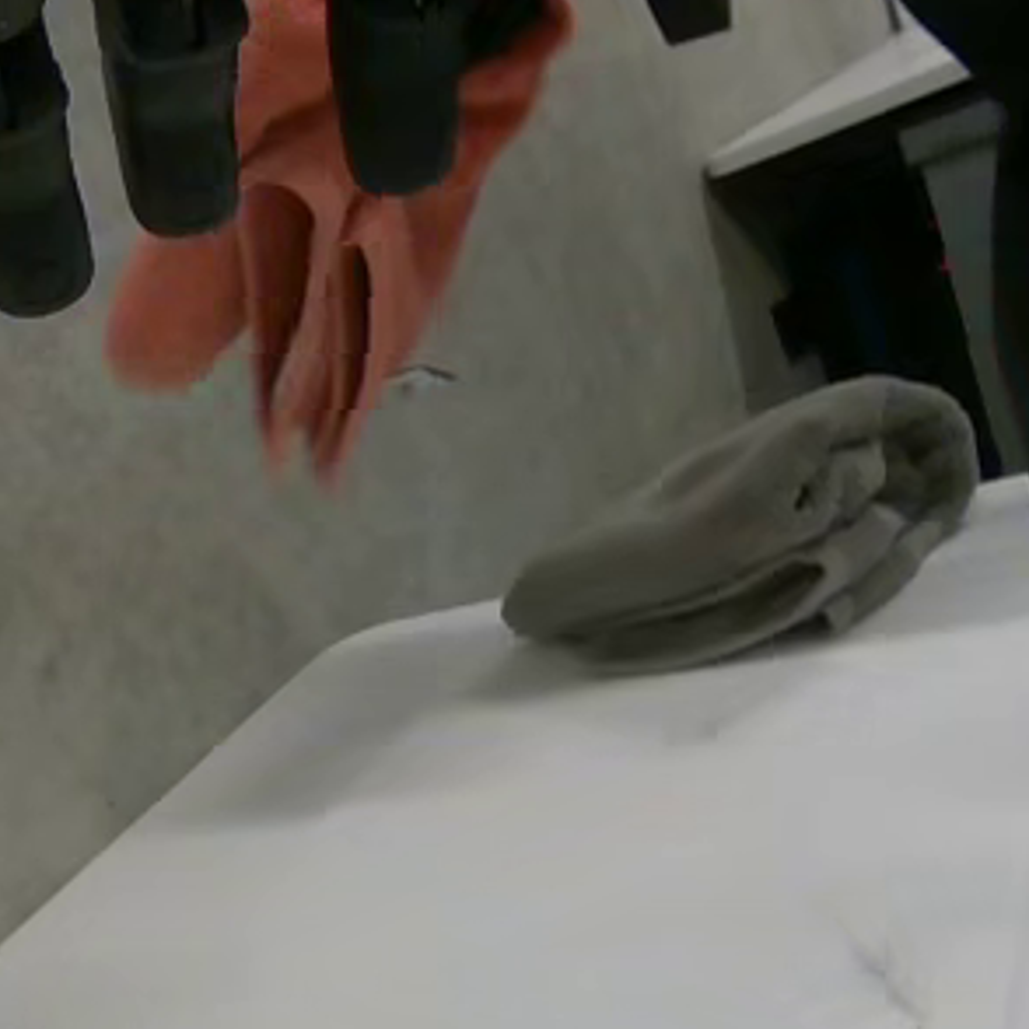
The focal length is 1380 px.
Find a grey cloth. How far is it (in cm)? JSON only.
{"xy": [806, 516], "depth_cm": 61.4}
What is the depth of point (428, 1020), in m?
0.497
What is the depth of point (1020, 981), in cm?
39.0
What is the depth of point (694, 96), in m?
1.694
